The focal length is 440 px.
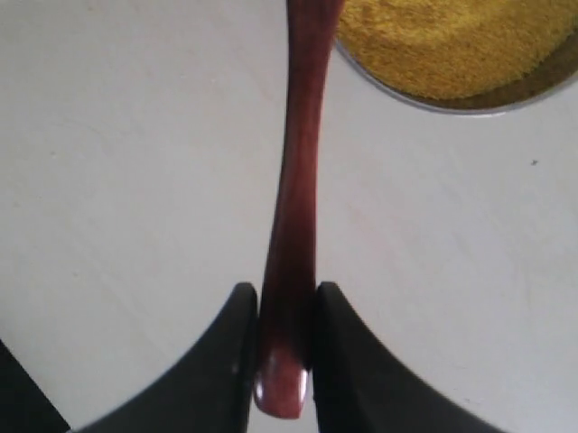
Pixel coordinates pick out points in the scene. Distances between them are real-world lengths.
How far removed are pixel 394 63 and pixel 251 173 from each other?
104 millimetres

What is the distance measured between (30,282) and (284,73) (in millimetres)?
208

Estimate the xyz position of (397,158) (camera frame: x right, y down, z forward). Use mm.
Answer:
(64, -23, 258)

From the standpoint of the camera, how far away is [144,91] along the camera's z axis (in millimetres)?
255

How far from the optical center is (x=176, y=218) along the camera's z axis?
10.74 inches

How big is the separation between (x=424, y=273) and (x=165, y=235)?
0.528 ft

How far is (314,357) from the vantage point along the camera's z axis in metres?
0.10

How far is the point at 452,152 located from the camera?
25.5 centimetres

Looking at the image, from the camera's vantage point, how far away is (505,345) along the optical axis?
28.2cm

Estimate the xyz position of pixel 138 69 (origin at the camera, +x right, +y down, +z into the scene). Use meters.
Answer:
(-0.084, -0.072, 0.253)

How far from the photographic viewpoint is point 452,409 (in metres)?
0.07

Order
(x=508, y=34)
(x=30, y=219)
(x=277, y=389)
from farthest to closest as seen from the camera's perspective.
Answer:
1. (x=30, y=219)
2. (x=508, y=34)
3. (x=277, y=389)

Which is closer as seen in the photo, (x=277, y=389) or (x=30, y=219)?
(x=277, y=389)

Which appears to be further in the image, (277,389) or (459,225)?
(459,225)

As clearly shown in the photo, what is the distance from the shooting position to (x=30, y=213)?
276 millimetres

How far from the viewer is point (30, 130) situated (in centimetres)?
26.3

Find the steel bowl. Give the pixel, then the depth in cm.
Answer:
[424,101], 19.7 cm
